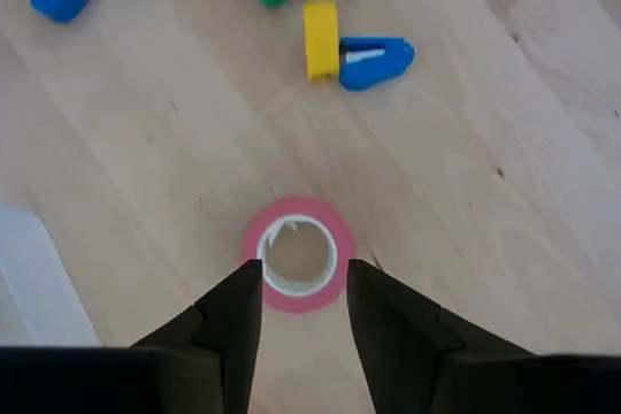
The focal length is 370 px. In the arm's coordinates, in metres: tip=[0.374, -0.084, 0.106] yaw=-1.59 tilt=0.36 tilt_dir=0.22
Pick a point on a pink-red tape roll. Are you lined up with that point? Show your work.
Pink-red tape roll: at (294, 208)
Going straight down, the gripper lands at: (304, 244)
Gap right in the picture ≈ -0.005 m
Gap up in the picture ≈ 0.021 m
Picture right, in the arm's axes = (cos(yaw), sin(yaw)) = (cos(-1.59), sin(-1.59)) = (-0.019, -1.000)
Picture up, in the arm's axes = (-sin(yaw), cos(yaw)) = (1.000, -0.019)
Move = gap right × picture right + gap up × picture up = -0.005 × (-0.019, -1.000) + 0.021 × (1.000, -0.019) = (0.021, 0.005) m
New position = tip + move = (0.374, -0.084) + (0.021, 0.005) = (0.395, -0.079) m
Length of the move = √(0.021² + 0.005²) = 0.022 m
Lined up (within 0.02 m)? 0.022 ≥ 0.02, so no
